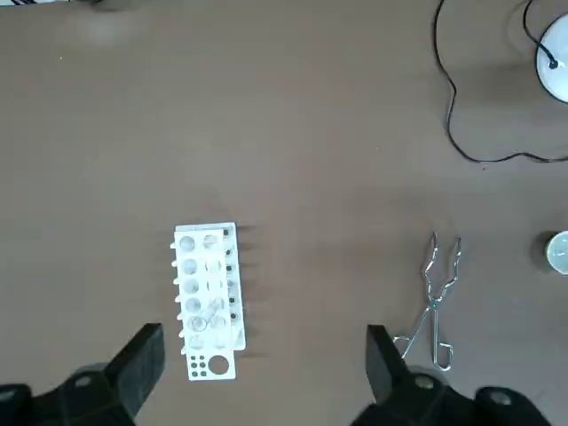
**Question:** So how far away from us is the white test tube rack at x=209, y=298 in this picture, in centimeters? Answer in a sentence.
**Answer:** The white test tube rack at x=209, y=298 has a depth from the camera of 49.4 cm.

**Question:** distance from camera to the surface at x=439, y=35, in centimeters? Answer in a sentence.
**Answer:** The depth of the surface at x=439, y=35 is 53.3 cm.

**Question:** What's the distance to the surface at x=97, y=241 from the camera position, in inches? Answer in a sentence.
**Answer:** From the viewpoint of this photo, the surface at x=97, y=241 is 23.4 in away.

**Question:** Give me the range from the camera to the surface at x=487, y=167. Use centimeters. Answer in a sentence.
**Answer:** From the viewpoint of this photo, the surface at x=487, y=167 is 54.9 cm away.

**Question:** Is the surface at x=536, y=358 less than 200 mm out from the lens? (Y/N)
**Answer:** N.

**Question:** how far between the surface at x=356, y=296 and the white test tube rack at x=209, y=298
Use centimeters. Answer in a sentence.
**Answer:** As the crow flies, the surface at x=356, y=296 to the white test tube rack at x=209, y=298 is 24.5 cm.

